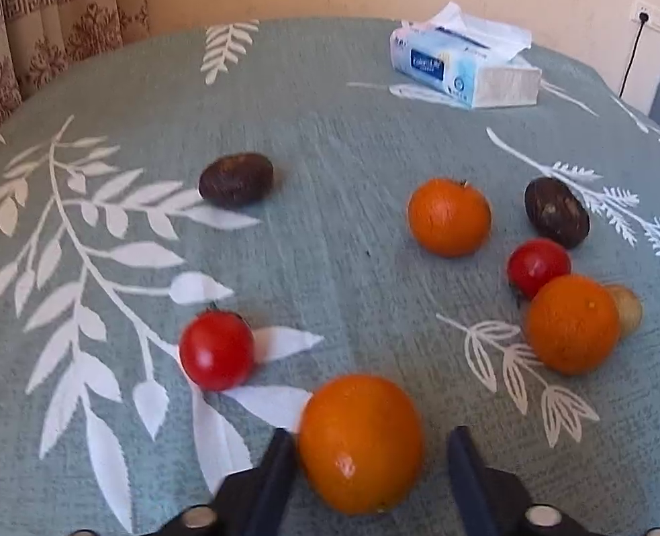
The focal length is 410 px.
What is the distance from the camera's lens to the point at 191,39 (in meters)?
0.427

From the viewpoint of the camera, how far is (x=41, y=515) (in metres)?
0.098

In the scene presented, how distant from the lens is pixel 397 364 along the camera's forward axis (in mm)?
147

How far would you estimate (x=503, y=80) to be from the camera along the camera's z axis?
31.4cm

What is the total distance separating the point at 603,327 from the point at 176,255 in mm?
186

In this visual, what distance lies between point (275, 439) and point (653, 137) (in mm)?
496

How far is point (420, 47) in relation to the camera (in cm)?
34.1

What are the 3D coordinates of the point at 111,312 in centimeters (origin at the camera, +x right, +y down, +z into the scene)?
(-9.7, 1.6, 16.4)

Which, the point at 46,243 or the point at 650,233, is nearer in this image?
the point at 46,243

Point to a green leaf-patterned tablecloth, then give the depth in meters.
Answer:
[107, 460], 0.116 meters

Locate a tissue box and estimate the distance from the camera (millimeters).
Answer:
[463,66], 305 millimeters

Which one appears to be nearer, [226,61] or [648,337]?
[648,337]

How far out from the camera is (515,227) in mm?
210

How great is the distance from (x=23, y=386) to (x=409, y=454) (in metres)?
0.157

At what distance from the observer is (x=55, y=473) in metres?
0.110

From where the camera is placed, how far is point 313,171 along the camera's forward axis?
0.240m

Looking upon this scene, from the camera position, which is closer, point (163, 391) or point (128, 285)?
point (163, 391)

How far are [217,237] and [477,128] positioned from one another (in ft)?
0.696

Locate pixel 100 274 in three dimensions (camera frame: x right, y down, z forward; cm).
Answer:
(-11.3, -0.1, 18.1)
